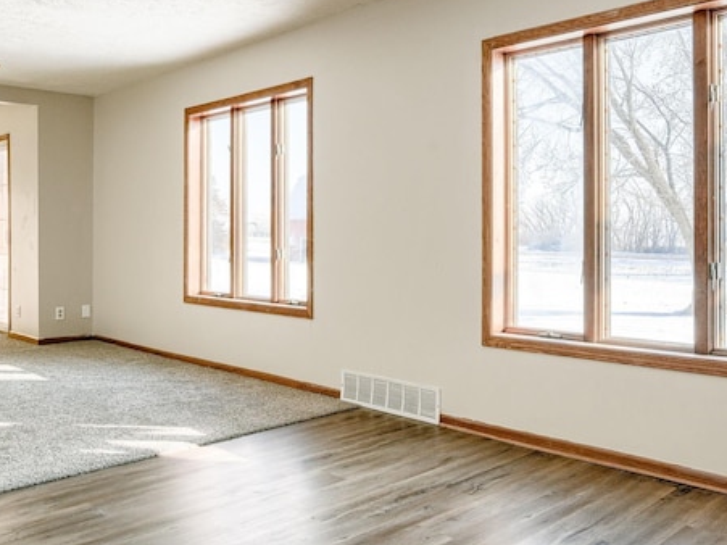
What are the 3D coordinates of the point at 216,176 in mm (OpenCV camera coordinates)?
(-1301, -854, 6356)

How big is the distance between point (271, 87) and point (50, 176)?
3267 millimetres

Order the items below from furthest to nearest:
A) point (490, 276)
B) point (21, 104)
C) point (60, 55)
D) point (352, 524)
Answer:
point (21, 104), point (60, 55), point (490, 276), point (352, 524)

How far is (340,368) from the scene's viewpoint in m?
4.96

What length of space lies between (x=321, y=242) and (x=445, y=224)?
3.80 ft

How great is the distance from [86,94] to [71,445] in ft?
16.0

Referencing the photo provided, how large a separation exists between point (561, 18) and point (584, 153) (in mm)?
715

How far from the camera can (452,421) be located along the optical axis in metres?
4.24

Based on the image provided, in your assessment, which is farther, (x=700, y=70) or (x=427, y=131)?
(x=427, y=131)

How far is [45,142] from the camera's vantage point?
741 cm

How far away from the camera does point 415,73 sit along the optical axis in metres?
4.38

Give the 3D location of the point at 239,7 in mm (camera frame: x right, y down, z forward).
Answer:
(-822, -1759, 4699)

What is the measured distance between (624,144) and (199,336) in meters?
4.07

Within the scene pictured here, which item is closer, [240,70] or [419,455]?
[419,455]

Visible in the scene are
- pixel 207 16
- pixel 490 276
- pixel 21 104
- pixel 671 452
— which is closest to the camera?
pixel 671 452

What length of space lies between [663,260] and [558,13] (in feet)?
4.55

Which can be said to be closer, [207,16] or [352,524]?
[352,524]

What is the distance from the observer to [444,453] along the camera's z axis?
3.72 m

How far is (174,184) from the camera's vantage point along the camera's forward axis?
6.59 m

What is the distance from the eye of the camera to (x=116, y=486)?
3.28 metres

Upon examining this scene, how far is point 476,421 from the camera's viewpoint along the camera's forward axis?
412 centimetres

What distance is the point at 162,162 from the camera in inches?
265

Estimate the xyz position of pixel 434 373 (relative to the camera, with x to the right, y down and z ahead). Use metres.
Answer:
(0.43, 0.61, 4.34)
